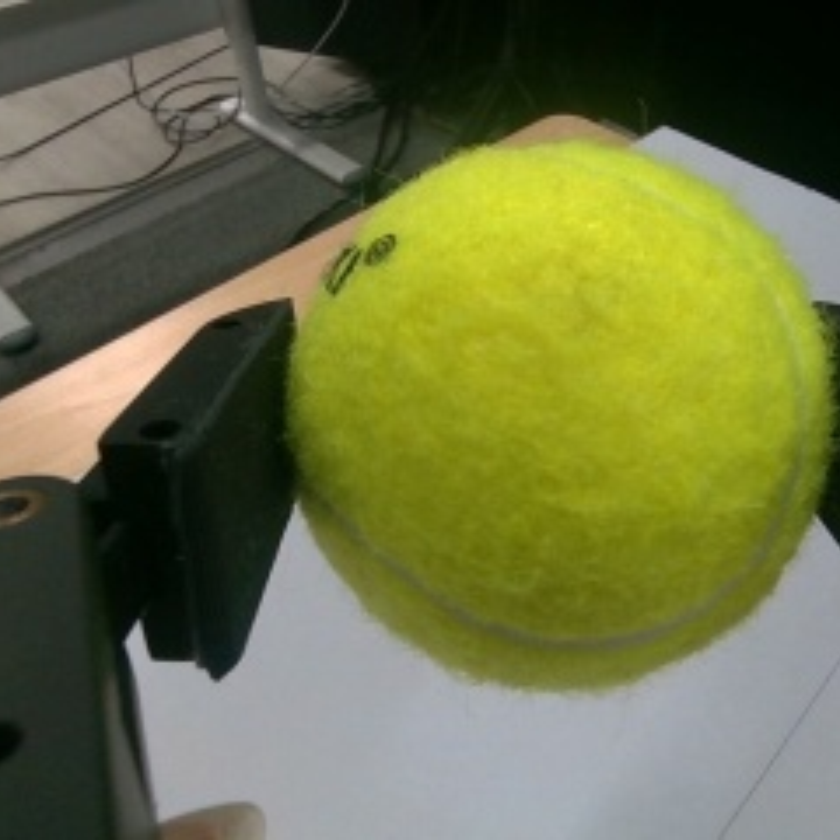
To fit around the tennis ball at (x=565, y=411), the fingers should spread 0.068 meters.
